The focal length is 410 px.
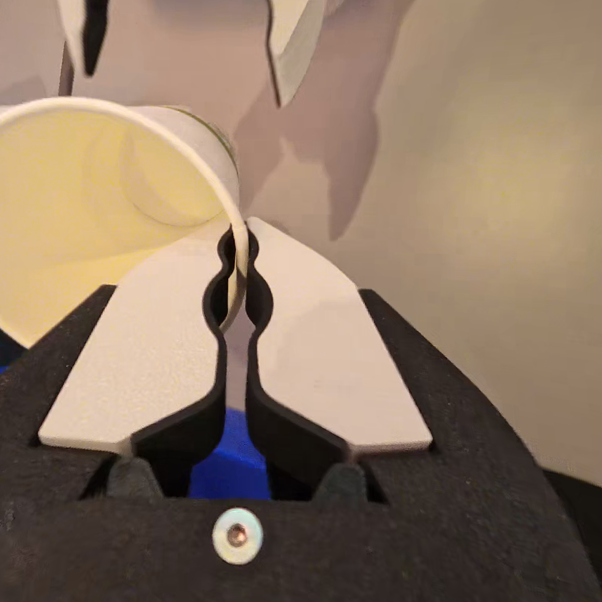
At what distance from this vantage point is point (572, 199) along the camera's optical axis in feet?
0.997

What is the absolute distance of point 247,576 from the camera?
0.050 m

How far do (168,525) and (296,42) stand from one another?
0.476 feet

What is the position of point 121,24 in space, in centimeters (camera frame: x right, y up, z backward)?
(-20.4, 31.6, -40.9)

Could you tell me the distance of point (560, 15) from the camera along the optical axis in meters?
0.295

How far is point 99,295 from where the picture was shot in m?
0.087

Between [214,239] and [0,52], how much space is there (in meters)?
0.624

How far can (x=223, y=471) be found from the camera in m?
0.328

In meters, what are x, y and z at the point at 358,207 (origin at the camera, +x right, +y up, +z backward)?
(0.046, 0.080, -0.347)

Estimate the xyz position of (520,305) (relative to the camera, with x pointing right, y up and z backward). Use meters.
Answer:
(0.151, 0.000, -0.319)

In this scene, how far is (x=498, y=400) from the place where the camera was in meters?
0.329

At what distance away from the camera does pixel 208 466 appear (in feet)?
1.082

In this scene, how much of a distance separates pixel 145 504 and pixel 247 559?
0.014 m

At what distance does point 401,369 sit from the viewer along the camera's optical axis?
0.082 m

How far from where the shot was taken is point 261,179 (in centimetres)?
37.2
